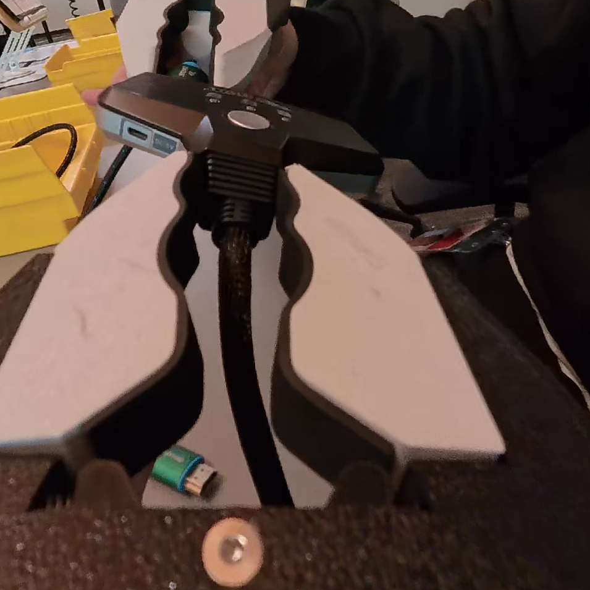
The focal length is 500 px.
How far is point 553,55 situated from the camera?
34.0cm

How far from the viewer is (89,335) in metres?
0.076

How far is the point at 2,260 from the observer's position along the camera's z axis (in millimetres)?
434

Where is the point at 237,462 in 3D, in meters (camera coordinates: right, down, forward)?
(-0.030, 0.079, 0.261)

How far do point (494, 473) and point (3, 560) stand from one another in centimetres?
5.5

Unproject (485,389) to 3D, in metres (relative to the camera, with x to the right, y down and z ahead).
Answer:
(0.026, 0.012, 0.076)

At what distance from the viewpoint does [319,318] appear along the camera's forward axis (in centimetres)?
8.3

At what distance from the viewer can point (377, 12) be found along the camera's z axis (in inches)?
13.52

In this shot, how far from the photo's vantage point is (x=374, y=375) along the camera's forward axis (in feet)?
0.248

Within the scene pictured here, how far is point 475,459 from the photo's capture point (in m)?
0.069

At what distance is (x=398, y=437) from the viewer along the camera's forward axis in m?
0.069

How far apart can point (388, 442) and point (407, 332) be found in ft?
0.065

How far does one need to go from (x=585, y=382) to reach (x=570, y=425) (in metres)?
0.282

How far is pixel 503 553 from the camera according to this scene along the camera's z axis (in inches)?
2.37

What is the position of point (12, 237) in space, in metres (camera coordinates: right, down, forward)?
(-0.260, -0.053, 0.427)

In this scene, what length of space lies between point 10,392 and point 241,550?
0.123ft
